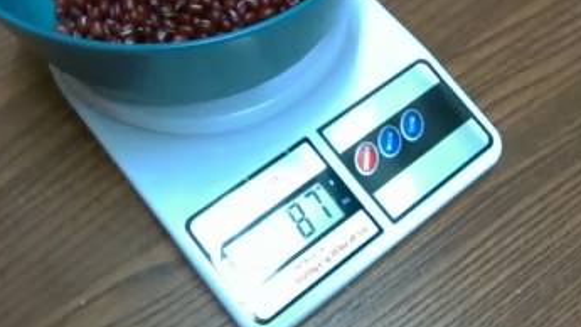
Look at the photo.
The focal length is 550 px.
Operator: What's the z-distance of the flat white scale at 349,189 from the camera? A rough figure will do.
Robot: ~10 inches
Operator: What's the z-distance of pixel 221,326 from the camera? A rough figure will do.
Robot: ~9 inches
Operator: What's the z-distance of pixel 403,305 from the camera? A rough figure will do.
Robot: ~9 inches
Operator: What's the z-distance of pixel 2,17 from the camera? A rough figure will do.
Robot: ~7 inches
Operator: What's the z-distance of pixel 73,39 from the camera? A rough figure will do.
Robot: ~7 inches
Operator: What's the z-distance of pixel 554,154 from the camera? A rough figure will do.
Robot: ~11 inches
